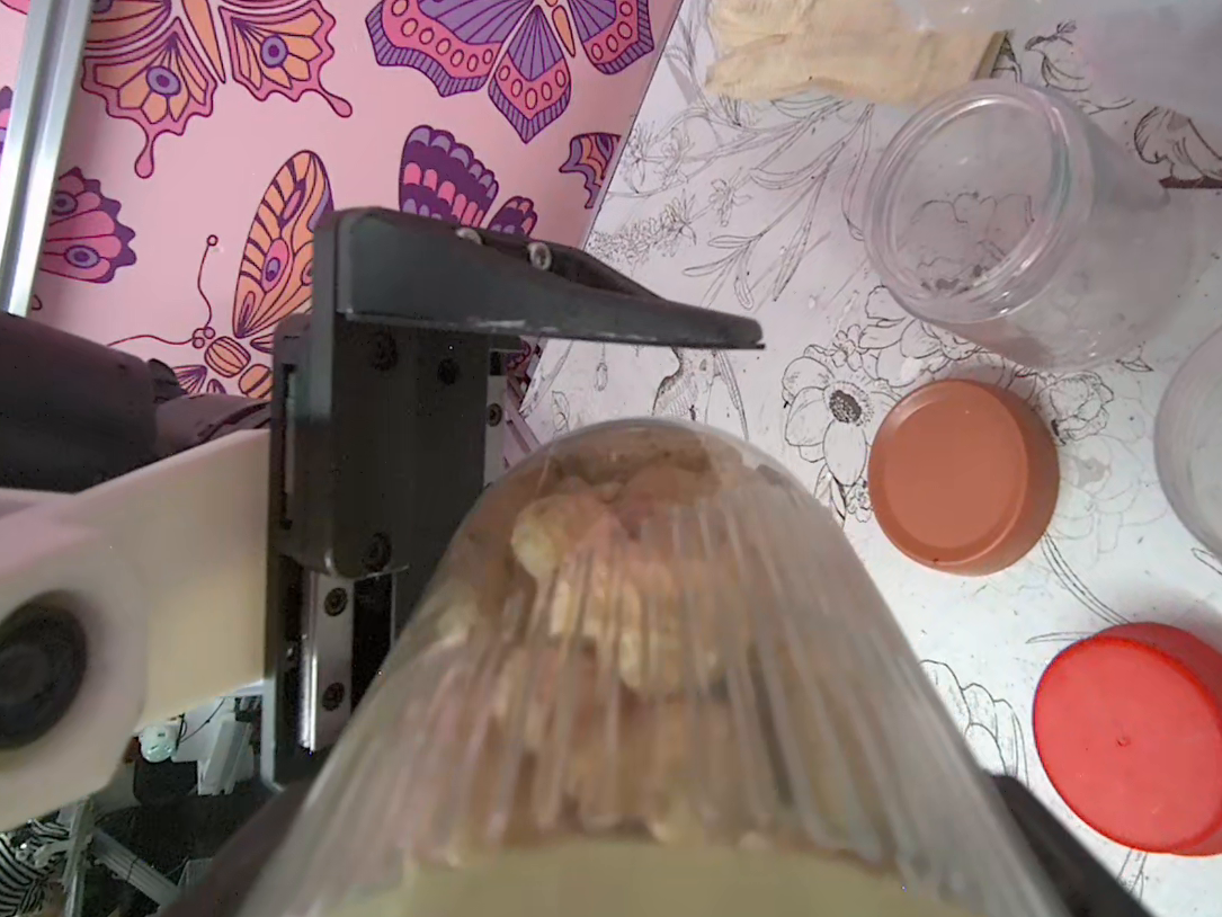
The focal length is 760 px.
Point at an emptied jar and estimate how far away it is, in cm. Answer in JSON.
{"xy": [1029, 241], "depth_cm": 24.7}
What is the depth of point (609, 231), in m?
0.645
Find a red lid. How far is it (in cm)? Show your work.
Position in the image: (1157, 742)
Opposite edges: (1098, 830), (1217, 652)
Apparent span = sqrt((1217 - 1098)^2 + (830 - 652)^2) = 214 px
Real span: about 7.0 cm
Depth = focal length * real span / apparent span = 760 * 7.0 / 214 = 24.9 cm
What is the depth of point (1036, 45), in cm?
36.7
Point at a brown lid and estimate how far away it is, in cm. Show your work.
Position in the image: (962, 456)
Opposite edges: (869, 458), (1055, 495)
Apparent span = sqrt((1055 - 869)^2 + (495 - 458)^2) = 190 px
Real span: about 8.2 cm
Depth = focal length * real span / apparent span = 760 * 8.2 / 190 = 32.8 cm
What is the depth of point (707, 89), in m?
0.557
